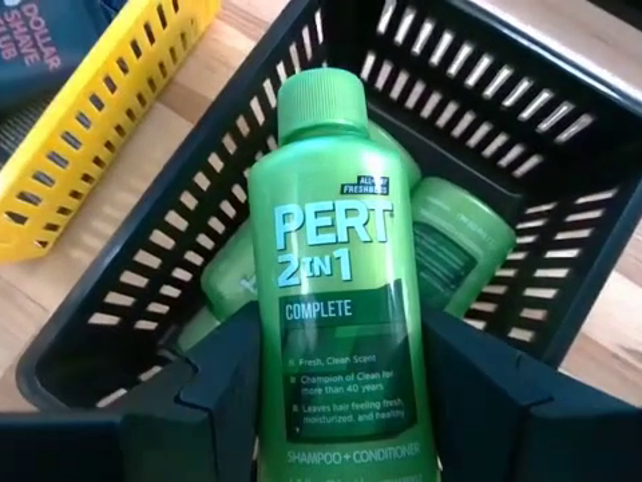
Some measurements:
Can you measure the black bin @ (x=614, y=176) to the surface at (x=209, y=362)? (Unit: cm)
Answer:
~12.8 centimetres
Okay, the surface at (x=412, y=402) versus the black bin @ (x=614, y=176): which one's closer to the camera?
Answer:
the surface at (x=412, y=402)
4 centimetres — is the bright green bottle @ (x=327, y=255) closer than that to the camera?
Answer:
no
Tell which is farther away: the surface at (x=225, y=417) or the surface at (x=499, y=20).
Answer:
the surface at (x=499, y=20)
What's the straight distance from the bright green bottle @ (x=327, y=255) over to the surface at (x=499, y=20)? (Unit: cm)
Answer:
~9.3 centimetres
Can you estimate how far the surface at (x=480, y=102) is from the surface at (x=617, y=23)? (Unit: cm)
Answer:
~9.3 centimetres
